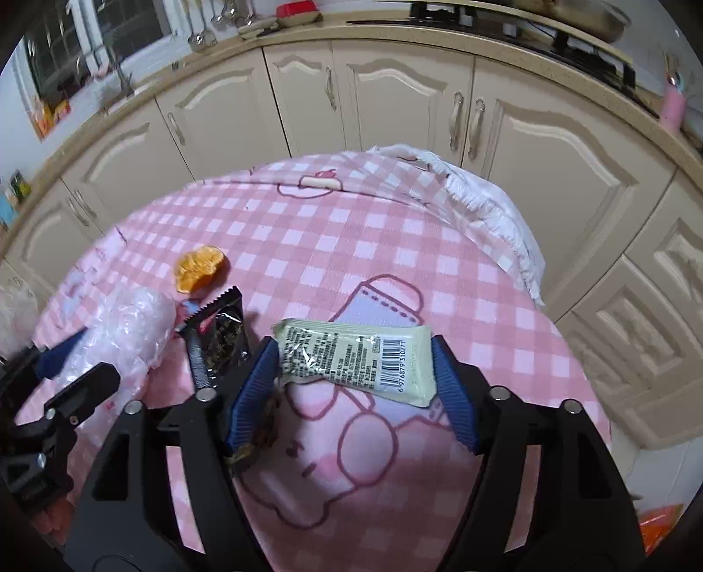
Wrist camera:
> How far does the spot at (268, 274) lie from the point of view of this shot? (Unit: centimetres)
15.8
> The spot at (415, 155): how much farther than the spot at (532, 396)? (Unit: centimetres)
14.4
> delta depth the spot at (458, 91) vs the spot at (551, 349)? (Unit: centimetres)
30.6
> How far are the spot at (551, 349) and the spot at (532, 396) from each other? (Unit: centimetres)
2.9
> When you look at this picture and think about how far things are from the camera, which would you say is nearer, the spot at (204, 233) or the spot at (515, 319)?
spot at (515, 319)
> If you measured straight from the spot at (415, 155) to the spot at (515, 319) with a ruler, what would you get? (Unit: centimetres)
18.5
